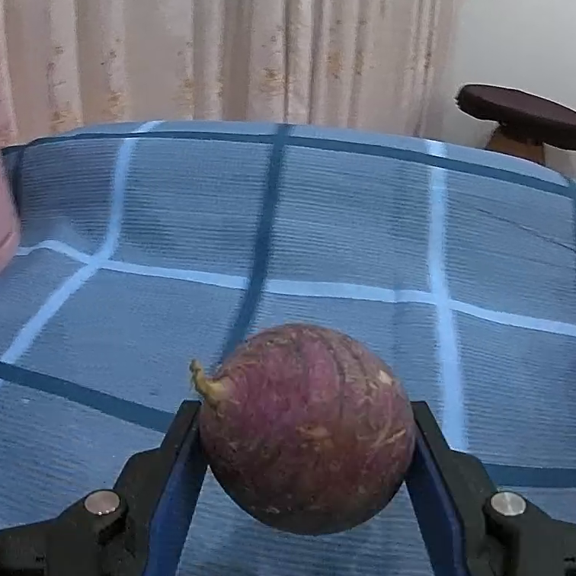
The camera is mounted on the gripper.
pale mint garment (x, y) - Not visible
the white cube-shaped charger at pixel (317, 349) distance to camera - Not visible
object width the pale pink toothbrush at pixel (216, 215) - Not found
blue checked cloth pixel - (113, 331)
